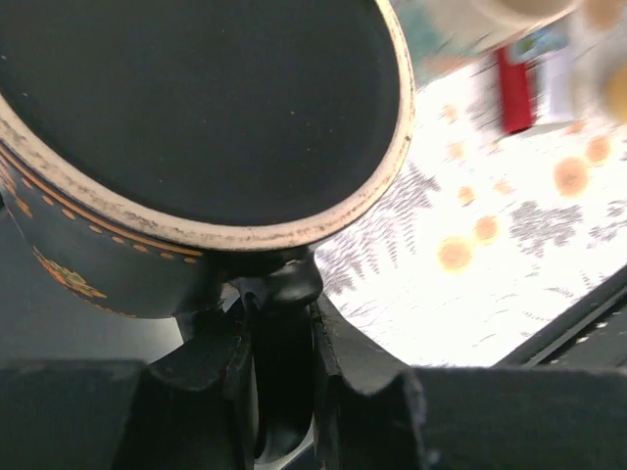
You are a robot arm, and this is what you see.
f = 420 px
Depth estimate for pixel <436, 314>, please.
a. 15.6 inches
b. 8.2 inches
a. 15.6 inches
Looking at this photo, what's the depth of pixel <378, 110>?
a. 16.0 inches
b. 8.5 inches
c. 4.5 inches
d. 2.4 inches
c. 4.5 inches
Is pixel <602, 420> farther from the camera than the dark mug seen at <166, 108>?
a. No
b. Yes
a. No
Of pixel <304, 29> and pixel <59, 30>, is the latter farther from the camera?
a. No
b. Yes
a. No
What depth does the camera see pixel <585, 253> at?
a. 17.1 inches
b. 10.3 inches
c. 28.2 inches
a. 17.1 inches
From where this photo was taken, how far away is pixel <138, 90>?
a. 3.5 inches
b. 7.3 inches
a. 3.5 inches
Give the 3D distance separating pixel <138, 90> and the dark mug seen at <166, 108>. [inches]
0.3 inches
